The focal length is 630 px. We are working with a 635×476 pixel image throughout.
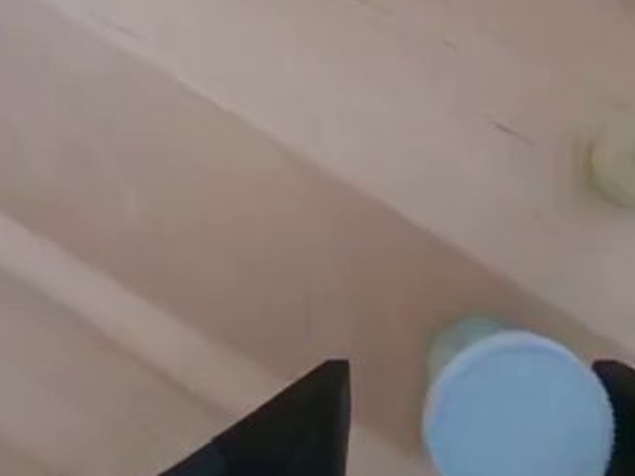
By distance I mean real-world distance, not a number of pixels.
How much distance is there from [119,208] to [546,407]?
0.112 metres

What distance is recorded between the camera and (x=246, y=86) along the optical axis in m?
0.153

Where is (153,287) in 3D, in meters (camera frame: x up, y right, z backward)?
(-0.012, -0.037, -0.154)

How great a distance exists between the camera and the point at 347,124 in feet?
0.486

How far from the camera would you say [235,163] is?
0.500 ft

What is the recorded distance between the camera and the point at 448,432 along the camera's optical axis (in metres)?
0.081

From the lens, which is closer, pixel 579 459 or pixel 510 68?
pixel 579 459

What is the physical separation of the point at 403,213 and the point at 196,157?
0.163 feet

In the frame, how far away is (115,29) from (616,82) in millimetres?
117

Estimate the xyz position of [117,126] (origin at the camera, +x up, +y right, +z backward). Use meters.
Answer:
(0.025, -0.045, -0.158)

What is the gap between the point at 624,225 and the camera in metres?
0.135

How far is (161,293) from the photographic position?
0.505 feet

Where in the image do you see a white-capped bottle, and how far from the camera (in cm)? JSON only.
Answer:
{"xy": [514, 424], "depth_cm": 8.0}

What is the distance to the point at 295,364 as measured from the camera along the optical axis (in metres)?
0.148

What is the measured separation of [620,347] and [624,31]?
0.073 metres

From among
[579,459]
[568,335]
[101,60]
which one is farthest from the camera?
[101,60]

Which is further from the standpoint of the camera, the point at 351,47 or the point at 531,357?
the point at 351,47

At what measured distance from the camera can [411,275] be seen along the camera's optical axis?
144mm
